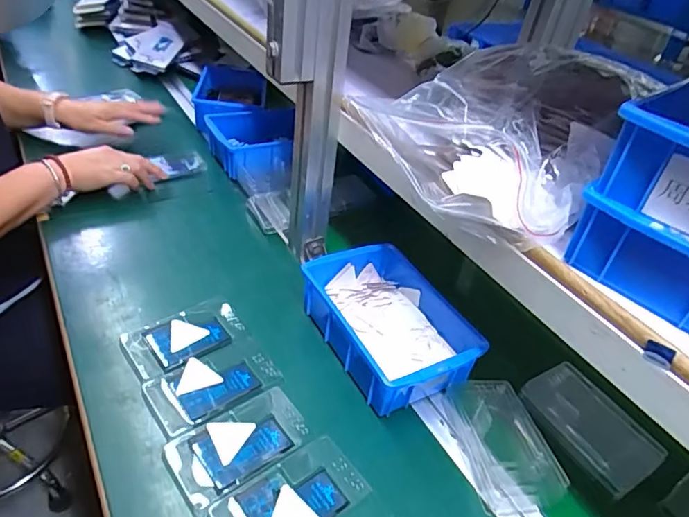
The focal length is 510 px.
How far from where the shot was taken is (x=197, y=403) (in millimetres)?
511

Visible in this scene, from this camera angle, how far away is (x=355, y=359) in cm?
53.9

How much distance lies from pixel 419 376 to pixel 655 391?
202 millimetres

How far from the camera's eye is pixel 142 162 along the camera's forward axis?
79.0 centimetres

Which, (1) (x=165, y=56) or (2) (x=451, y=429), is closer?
(2) (x=451, y=429)

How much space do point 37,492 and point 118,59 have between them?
98.2cm

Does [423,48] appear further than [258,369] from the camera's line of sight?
Yes

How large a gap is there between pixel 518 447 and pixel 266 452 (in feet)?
0.82

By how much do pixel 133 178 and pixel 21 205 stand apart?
14.9 cm

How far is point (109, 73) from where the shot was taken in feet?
4.15

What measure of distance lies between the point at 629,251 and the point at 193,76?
1063mm

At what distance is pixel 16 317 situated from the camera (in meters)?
0.75

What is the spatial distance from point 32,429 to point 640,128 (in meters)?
1.33

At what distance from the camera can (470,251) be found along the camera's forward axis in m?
0.48

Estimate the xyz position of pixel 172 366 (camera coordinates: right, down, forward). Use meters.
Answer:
(-0.183, 0.115, 0.540)

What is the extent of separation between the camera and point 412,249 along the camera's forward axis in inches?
35.66

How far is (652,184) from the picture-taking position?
0.32 metres

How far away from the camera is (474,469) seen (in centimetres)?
50.4

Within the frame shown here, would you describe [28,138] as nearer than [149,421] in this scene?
No

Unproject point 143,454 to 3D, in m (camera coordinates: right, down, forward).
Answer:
(-0.185, 0.180, 0.469)

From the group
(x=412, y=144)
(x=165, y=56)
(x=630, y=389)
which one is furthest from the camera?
(x=165, y=56)

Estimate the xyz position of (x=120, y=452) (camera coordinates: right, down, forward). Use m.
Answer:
(-0.206, 0.179, 0.470)

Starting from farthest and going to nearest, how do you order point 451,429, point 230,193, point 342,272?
point 230,193 > point 342,272 > point 451,429
